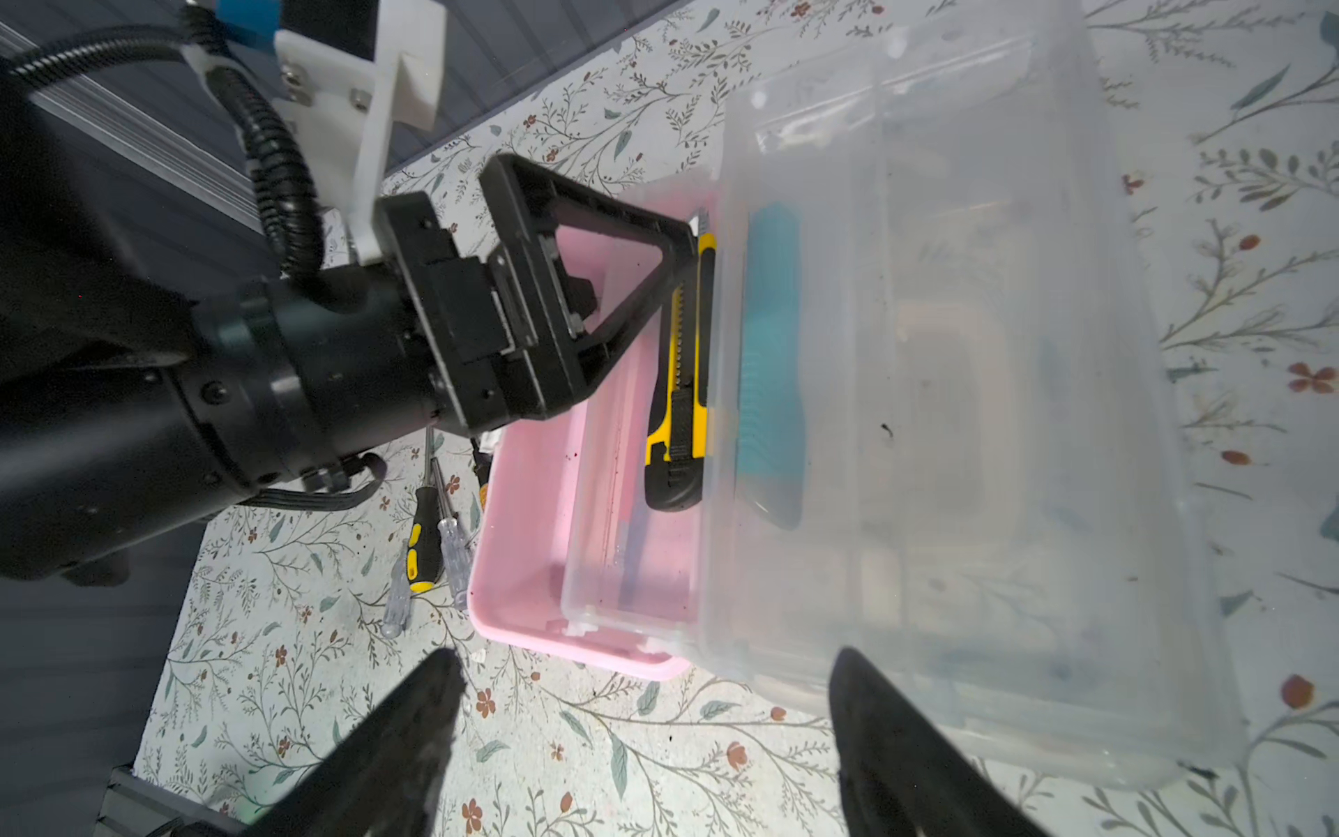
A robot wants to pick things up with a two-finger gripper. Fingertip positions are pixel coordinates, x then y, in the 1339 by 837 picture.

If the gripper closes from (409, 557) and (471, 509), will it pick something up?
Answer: Yes

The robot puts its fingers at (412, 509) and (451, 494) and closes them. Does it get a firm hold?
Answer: Yes

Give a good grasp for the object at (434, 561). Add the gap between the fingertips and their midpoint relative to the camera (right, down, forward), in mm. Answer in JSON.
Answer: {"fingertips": [[420, 594], [451, 509]], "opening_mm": 70, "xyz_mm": [-178, 114, 401]}

